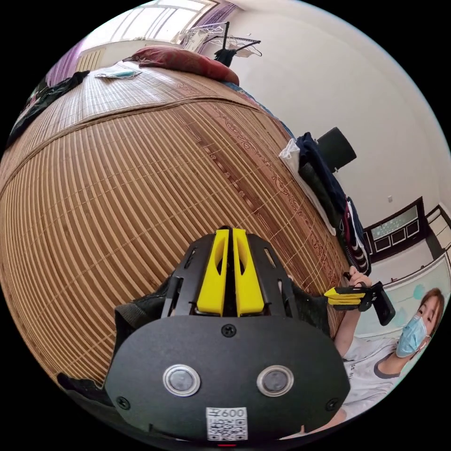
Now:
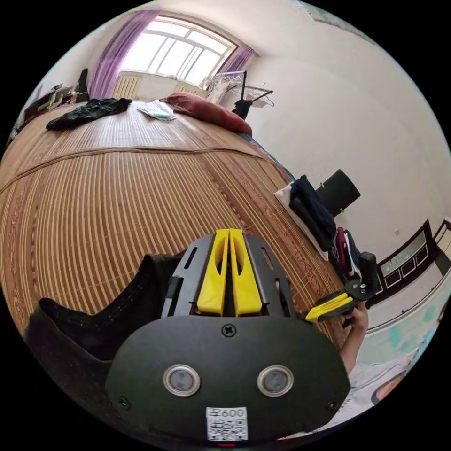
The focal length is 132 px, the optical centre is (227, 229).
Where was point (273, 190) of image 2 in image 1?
[277, 150]
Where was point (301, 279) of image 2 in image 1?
[316, 265]
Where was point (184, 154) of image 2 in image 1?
[154, 111]
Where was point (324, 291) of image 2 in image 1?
[333, 271]
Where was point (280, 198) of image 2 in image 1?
[286, 162]
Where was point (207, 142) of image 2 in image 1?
[186, 91]
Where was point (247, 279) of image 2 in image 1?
moved
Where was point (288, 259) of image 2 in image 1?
[303, 245]
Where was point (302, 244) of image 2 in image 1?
[314, 221]
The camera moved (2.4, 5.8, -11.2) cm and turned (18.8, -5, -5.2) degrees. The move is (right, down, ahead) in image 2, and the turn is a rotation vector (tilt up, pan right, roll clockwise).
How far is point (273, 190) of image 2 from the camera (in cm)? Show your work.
Match in image 1: (277, 150)
Lens distortion: too large to triangulate
Depth by eye ≈ 57.0 cm
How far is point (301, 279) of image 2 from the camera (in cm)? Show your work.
Match in image 1: (316, 265)
Lens distortion: too large to triangulate
Depth by eye ≈ 34.1 cm
